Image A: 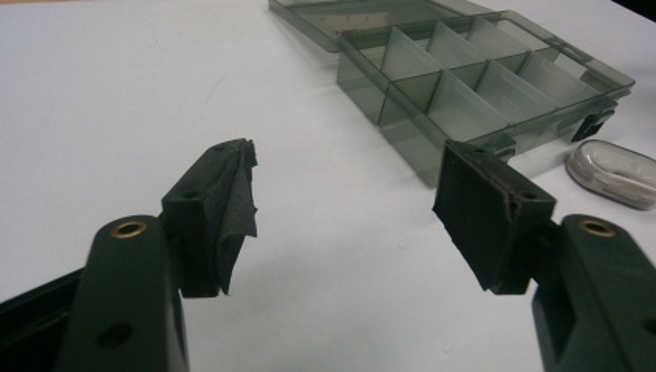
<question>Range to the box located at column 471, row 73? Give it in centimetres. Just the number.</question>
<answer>25.1</answer>
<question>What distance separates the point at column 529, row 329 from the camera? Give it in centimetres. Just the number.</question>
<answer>16.5</answer>
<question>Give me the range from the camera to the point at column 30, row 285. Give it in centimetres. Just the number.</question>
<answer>14.6</answer>
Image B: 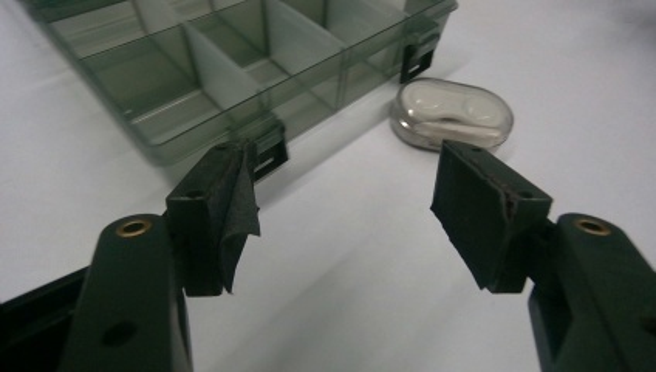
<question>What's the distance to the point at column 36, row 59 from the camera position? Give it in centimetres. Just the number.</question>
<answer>19.5</answer>
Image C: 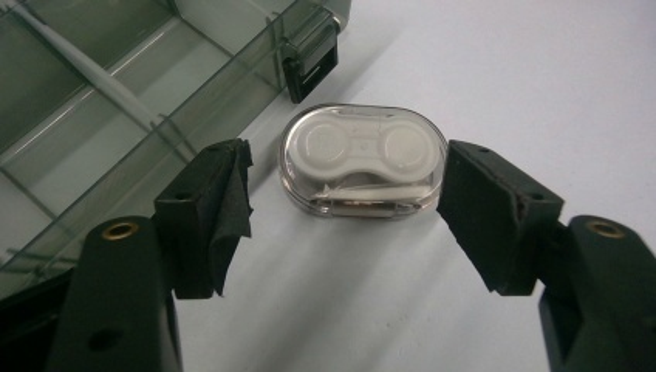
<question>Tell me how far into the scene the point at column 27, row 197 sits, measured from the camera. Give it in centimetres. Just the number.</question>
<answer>12.5</answer>
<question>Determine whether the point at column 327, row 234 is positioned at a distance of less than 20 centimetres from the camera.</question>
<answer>Yes.</answer>
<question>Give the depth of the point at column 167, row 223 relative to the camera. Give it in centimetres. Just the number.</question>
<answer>7.2</answer>
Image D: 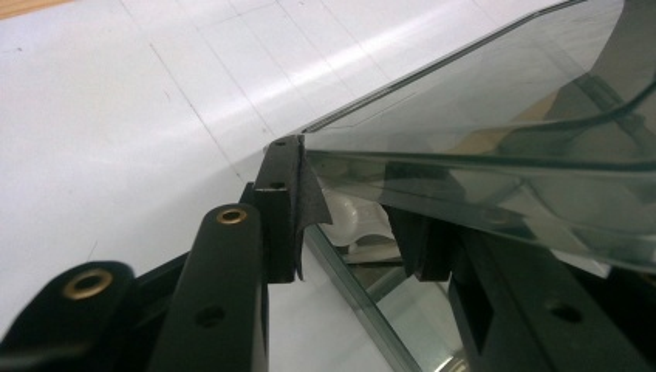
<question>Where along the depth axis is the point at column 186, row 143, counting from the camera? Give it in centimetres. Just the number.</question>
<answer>18.4</answer>
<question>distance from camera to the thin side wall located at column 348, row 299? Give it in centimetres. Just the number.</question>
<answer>16.7</answer>
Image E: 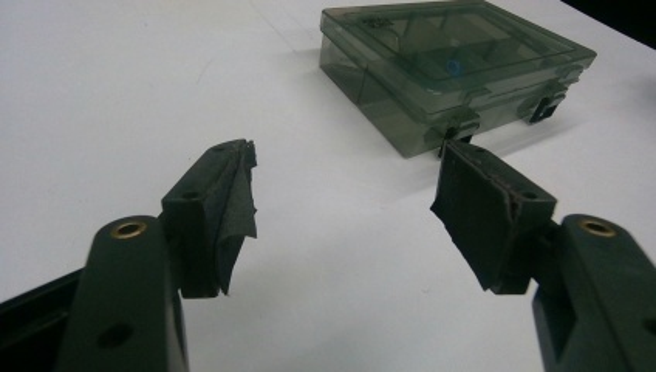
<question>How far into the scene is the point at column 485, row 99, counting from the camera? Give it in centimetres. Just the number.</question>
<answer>23.0</answer>
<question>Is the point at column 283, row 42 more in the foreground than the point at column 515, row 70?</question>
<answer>No.</answer>
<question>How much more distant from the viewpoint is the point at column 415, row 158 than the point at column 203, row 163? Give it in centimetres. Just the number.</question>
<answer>14.8</answer>
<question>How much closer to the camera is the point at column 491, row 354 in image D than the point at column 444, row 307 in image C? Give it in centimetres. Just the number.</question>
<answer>6.1</answer>
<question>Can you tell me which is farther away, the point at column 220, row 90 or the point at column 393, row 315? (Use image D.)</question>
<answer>point at column 220, row 90</answer>
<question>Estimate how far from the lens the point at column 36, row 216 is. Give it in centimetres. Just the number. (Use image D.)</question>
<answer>15.6</answer>
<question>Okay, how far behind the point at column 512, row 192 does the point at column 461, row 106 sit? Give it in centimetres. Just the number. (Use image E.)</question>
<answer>14.0</answer>
